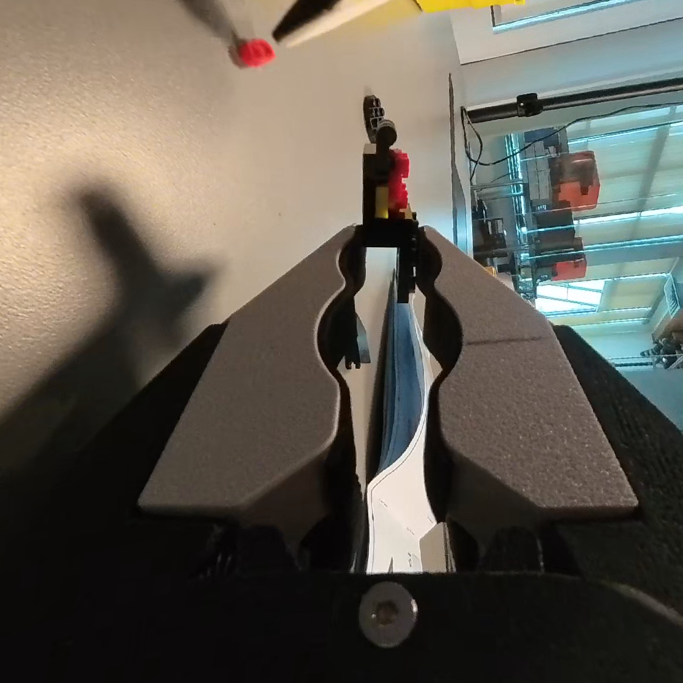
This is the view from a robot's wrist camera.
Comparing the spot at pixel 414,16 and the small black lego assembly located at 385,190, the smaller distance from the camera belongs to the small black lego assembly located at 385,190.
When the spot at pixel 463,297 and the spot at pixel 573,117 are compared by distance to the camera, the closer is the spot at pixel 463,297.
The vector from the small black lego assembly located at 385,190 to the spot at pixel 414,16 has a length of forty-one centimetres.
